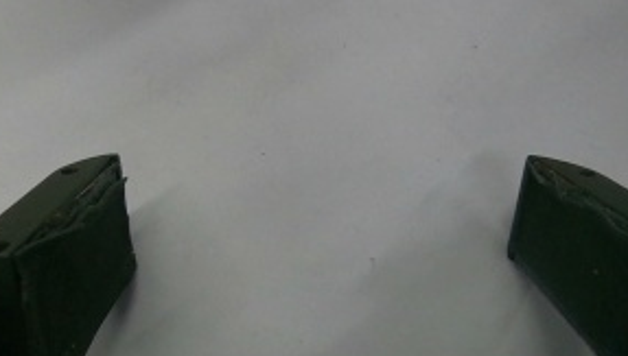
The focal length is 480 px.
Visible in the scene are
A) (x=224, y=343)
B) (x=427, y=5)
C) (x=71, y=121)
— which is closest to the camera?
(x=224, y=343)

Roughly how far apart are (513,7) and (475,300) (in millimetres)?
87

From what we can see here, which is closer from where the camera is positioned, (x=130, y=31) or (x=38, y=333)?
(x=38, y=333)

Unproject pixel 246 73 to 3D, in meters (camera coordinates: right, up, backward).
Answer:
(-0.018, 0.027, -0.122)

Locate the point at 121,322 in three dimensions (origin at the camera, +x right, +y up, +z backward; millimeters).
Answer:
(-39, -29, -93)

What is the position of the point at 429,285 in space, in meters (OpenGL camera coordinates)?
(0.024, -0.022, -0.100)

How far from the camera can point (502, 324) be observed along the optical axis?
9.7 cm

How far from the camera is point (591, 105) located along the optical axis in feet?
0.406

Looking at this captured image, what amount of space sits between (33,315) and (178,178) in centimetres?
5.2

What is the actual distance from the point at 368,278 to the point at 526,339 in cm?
3.3

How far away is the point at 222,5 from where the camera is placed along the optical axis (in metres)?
0.133

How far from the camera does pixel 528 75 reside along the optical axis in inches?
5.01

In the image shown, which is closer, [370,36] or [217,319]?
[217,319]

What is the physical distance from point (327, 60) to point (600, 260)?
0.079 metres

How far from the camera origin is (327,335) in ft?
0.308

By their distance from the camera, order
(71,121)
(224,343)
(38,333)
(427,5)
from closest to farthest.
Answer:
(38,333) → (224,343) → (71,121) → (427,5)

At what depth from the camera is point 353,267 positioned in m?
0.101

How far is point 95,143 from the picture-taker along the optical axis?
111 mm

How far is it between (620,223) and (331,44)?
0.269 feet

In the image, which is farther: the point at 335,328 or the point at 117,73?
the point at 117,73

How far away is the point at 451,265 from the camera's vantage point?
0.335 ft

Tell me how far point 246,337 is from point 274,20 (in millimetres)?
84

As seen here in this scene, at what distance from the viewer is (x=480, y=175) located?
0.113m
